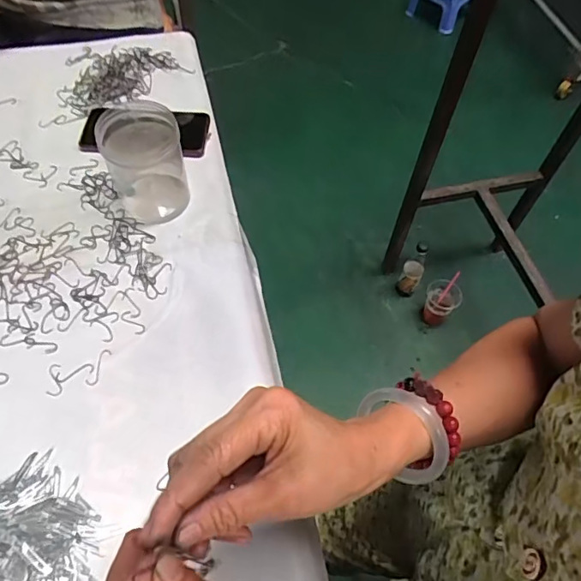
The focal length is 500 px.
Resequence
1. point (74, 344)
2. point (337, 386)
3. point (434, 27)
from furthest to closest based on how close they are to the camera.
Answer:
point (434, 27) > point (337, 386) > point (74, 344)

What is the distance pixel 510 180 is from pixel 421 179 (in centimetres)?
28.4

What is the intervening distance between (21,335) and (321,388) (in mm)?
956

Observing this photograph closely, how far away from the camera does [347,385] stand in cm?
140.3

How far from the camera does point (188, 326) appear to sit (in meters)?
0.554

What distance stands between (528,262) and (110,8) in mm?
1070

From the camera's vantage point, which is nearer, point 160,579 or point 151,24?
point 160,579

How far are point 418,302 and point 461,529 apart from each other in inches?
44.75

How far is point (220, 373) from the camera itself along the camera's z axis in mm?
529

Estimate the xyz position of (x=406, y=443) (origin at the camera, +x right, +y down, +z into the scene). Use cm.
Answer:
(6.8, 8.9, 29.3)

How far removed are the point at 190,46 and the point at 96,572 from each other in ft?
2.402

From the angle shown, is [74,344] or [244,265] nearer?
[74,344]

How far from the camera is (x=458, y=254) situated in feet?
5.345

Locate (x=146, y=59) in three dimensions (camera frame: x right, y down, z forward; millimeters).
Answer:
(-223, -359, 783)

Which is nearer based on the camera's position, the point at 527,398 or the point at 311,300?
the point at 527,398

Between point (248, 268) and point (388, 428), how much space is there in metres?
0.347

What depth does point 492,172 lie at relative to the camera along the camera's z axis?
2.322m

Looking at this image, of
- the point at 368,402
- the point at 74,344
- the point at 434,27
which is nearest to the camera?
the point at 368,402

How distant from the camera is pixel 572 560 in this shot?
268mm

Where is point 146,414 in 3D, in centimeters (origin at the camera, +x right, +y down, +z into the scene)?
(-14.4, 12.4, 50.4)

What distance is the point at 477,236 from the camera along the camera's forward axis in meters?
1.669

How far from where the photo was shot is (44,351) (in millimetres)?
530

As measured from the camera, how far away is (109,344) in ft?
1.765
